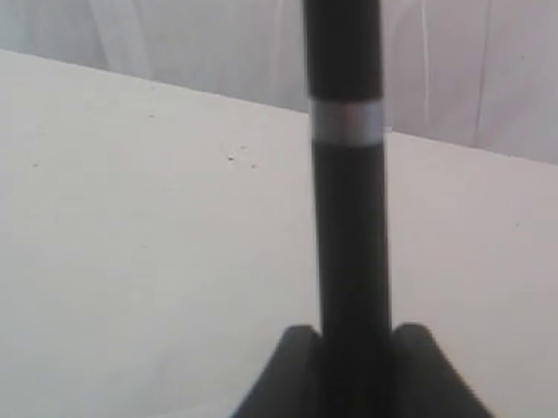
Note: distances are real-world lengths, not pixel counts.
How far is the spot at (279, 55) located from the spot at (263, 114)? Answer: 13 centimetres.
Is distance camera to the spot at (359, 387) smaller than 4.8 centimetres? Yes or no? Answer: No.
The spot at (263, 114) — depth? Answer: 58 centimetres.
